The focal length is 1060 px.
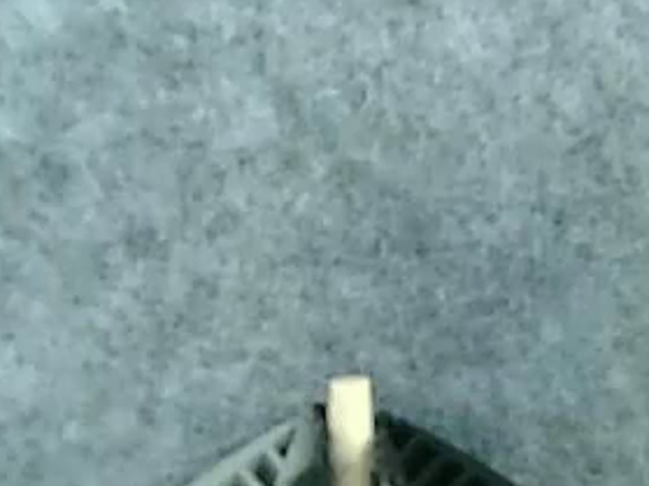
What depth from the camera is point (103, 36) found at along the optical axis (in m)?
0.103

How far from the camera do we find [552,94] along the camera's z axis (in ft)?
0.375

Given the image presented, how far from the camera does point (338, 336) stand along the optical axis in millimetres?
112

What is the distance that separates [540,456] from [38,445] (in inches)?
2.17

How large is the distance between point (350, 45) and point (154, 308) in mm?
33

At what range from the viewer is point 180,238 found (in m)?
0.107

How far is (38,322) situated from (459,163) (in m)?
0.045

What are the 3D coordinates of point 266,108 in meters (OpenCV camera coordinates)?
(-0.006, -0.013, 0.107)

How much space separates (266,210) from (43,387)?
28 millimetres

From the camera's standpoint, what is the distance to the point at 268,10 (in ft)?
0.348

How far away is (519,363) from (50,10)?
6.1cm

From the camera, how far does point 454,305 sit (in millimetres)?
115

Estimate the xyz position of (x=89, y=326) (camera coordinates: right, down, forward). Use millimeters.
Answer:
(-23, 8, 107)

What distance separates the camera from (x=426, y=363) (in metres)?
0.115

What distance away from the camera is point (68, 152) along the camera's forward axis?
104 mm

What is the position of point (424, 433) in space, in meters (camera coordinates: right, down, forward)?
(0.010, 0.020, 0.109)

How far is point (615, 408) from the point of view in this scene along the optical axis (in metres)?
0.122
